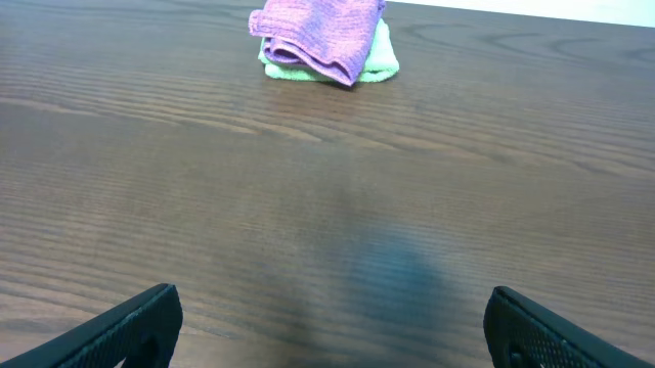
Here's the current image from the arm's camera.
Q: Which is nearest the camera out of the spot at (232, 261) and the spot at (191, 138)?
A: the spot at (232, 261)
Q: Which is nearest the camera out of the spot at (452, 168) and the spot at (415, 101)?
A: the spot at (452, 168)
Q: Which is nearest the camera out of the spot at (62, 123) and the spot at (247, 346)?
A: the spot at (247, 346)
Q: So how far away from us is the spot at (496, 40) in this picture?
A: approximately 46.1 cm
